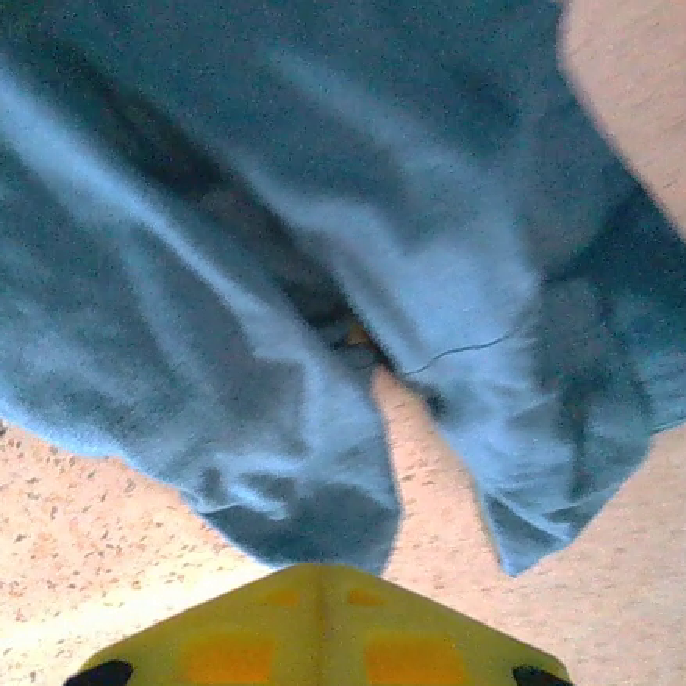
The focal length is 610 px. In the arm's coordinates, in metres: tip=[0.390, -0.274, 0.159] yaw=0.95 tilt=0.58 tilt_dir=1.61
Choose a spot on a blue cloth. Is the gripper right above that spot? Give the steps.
Blue cloth: pixel (119, 219)
Spot straight below the gripper: (180, 459)
Error right in the image ≈ -0.014 m
Error up in the image ≈ 0.065 m
Image right, in the arm's axes = (cos(yaw), sin(yaw)) = (cos(0.95), sin(0.95)) = (0.582, 0.813)
Image up, in the arm's axes = (-sin(yaw), cos(yaw)) = (-0.813, 0.582)
Move = error right · image right + error up · image up = -0.014 · (0.582, 0.813) + 0.065 · (-0.813, 0.582) = (-0.061, 0.026) m
Target = tip + move = (0.390, -0.274) + (-0.061, 0.026) = (0.329, -0.248) m
Distance to move = √((-0.061)² + 0.026²) = 0.066 m
Lined up (within 0.02 m)? 0.066 ≥ 0.02, so no
